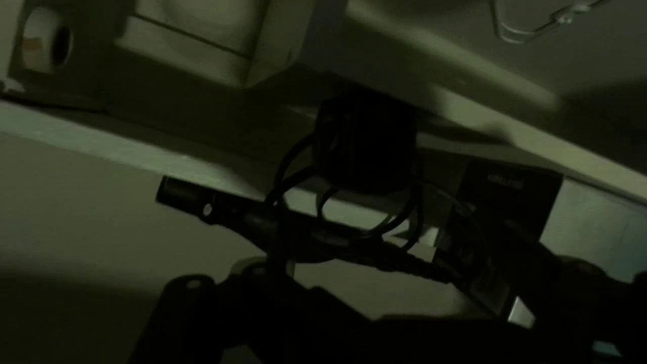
(1) 100 cm — is the pale box seen at <192, 55> closer than that to the camera?
Solution: Yes.
(2) What is the depth value of the spot at pixel <384, 222>?
Solution: Around 33.2 cm.
(3) please estimate depth for the roll seen at <38, 43>
Solution: Around 28.8 cm.
